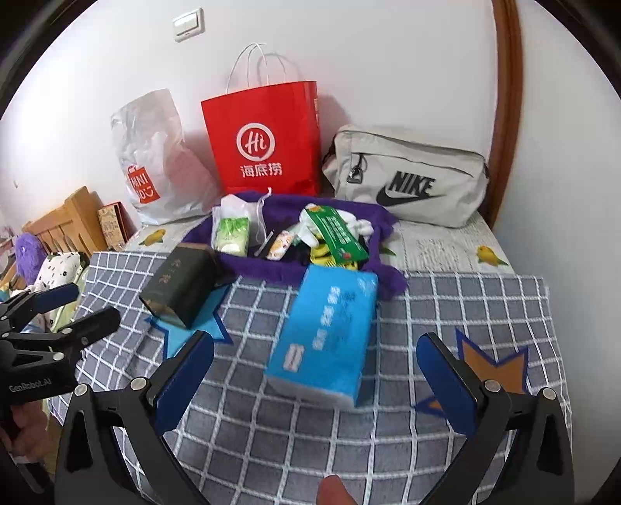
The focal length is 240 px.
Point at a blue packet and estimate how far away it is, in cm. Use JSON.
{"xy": [315, 363], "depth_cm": 20.6}
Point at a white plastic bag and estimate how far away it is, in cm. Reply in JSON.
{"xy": [169, 185], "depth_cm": 43.2}
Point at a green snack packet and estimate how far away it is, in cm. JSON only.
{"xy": [346, 249], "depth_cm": 34.9}
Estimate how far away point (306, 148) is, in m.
0.437
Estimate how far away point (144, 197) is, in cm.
44.3
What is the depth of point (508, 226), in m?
0.496
